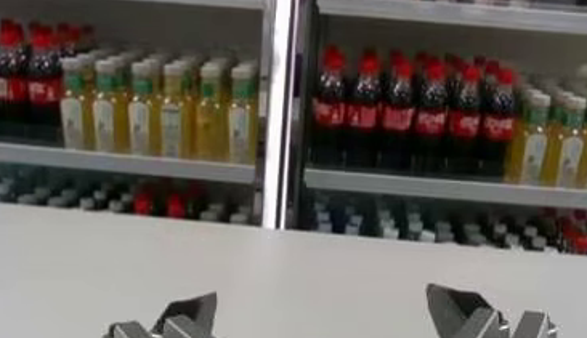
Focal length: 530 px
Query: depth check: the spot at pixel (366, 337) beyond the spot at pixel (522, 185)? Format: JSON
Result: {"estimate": false}
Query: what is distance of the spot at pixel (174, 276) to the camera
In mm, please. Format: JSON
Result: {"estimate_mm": 492}
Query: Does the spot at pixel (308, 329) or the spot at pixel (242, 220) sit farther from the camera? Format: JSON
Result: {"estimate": "spot at pixel (242, 220)"}
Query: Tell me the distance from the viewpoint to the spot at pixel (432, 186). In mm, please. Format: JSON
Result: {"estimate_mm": 1112}
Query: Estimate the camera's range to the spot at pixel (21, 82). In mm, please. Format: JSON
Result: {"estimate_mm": 1163}
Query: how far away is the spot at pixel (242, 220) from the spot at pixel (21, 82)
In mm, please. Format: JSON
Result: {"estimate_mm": 561}
